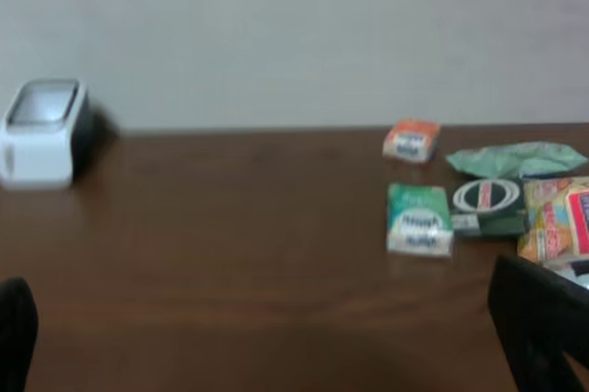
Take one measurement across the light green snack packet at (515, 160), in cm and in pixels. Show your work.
Physical size ~ 13.5 cm
Edge pixels: (453, 167), (580, 154)
Size in the image = sqrt((580 - 453)**2 + (167 - 154)**2) = 128 px
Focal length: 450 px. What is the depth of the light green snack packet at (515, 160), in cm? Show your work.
Depth = focal length * physical size / size in the image = 450 * 13.5 / 128 = 47.5 cm
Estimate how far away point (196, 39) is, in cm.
58.5
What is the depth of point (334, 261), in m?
0.384
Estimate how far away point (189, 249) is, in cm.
40.2
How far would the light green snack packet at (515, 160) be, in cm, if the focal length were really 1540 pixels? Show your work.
Depth = focal length * physical size / size in the image = 1540 * 13.5 / 128 = 162.4 cm
